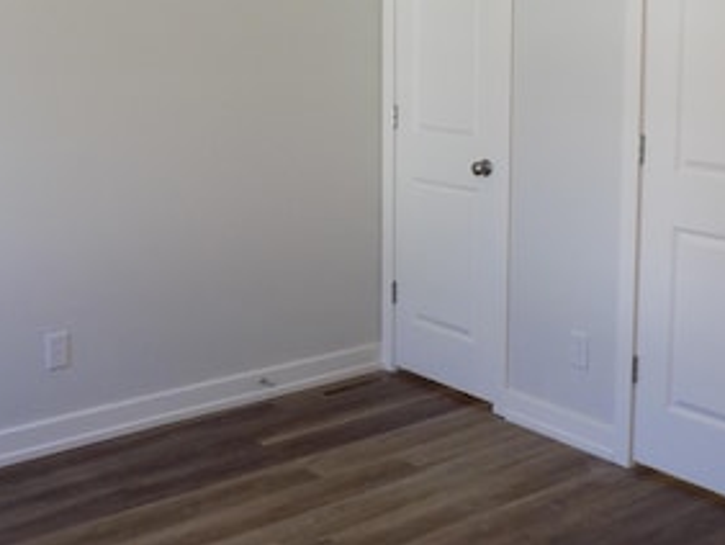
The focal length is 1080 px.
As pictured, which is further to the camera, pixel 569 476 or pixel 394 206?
pixel 394 206

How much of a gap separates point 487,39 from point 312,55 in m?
0.72

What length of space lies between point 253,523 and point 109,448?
0.81 m

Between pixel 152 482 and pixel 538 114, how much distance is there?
5.86 feet

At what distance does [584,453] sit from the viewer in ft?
12.5

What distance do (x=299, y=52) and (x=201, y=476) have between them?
1.62 m

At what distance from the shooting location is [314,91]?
4.26 metres

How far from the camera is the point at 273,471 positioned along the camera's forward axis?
3.70 m

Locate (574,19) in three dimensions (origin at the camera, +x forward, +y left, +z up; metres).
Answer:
(3.58, -0.72, 0.86)

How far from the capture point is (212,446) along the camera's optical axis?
3.92m

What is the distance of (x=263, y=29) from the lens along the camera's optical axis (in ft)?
13.4

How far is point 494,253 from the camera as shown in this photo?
4.06 meters

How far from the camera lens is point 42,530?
3345 millimetres

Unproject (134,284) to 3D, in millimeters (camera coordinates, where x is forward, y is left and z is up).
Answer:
(3972, 810, -33)

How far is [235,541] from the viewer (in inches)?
128

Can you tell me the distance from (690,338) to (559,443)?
2.28 ft

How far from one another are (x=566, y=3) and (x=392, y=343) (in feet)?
5.51

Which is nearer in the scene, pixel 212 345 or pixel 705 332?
pixel 705 332

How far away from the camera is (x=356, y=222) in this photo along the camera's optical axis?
4.49 meters

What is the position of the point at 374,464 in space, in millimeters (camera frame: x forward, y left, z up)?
(3744, -44, -632)
